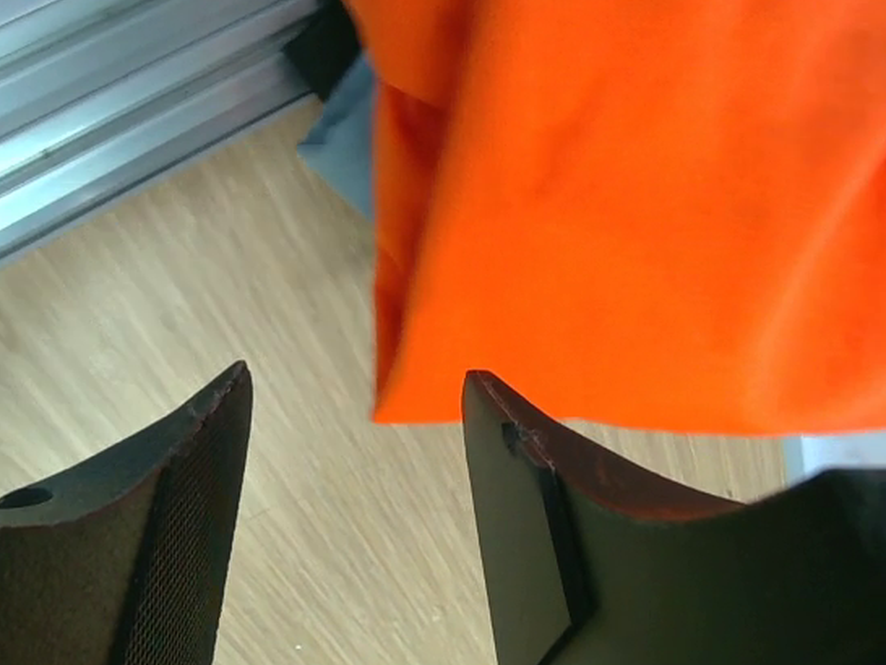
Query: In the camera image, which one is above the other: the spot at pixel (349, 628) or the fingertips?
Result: the fingertips
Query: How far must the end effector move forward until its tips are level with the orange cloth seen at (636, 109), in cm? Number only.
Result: 8.7
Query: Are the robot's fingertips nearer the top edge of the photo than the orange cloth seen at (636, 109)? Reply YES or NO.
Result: NO
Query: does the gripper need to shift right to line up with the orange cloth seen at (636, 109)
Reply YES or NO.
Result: YES
